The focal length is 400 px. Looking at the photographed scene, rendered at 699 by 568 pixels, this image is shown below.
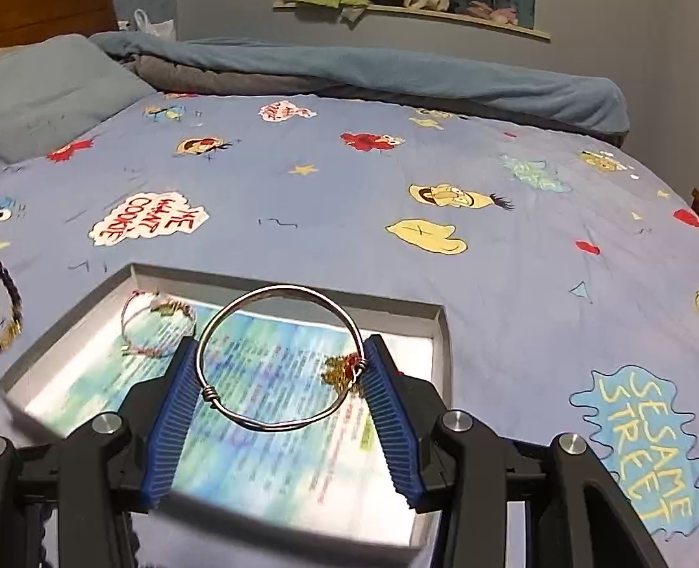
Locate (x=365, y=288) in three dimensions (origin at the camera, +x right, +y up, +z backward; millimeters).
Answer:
(15, -4, -385)

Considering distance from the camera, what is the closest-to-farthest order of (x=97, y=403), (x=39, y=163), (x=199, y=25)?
(x=97, y=403), (x=39, y=163), (x=199, y=25)

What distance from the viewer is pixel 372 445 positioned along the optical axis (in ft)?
0.794

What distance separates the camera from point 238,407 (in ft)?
0.858

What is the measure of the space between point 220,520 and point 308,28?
239.6 cm

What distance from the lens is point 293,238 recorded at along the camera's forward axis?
0.454 m

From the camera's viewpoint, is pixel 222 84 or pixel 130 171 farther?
pixel 222 84

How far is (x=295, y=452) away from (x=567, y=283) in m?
0.339

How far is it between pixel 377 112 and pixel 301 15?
1.454 meters

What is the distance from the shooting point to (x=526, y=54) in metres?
1.858

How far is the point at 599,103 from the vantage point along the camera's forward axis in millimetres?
940

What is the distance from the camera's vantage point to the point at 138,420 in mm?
77

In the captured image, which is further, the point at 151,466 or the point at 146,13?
the point at 146,13

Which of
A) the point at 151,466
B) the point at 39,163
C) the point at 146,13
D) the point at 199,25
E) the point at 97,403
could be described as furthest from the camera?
the point at 199,25

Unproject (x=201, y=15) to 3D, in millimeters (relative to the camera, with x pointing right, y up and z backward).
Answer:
(-857, 1663, -1943)

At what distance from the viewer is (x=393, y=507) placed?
206 millimetres

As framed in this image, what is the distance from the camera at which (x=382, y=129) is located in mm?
858

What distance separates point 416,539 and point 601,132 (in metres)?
1.218

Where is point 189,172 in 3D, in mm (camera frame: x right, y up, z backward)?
(-264, 186, -611)

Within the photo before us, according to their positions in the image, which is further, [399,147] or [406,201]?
[399,147]

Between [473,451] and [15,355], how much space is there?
371 millimetres

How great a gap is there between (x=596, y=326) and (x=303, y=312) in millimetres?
287

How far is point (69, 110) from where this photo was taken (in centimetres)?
76.5
